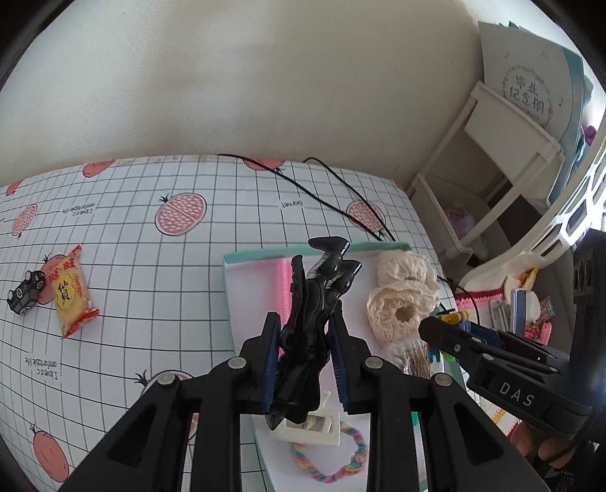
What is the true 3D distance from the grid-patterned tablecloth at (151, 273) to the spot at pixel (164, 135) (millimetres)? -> 285 millimetres
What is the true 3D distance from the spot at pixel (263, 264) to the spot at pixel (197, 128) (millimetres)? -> 300 millimetres
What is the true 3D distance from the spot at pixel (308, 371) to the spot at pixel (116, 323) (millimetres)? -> 196 millimetres
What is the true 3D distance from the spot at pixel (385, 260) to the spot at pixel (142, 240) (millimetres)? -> 280 millimetres
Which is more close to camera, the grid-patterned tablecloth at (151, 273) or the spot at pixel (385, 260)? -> the grid-patterned tablecloth at (151, 273)
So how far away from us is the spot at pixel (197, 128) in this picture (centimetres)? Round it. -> 34 centimetres
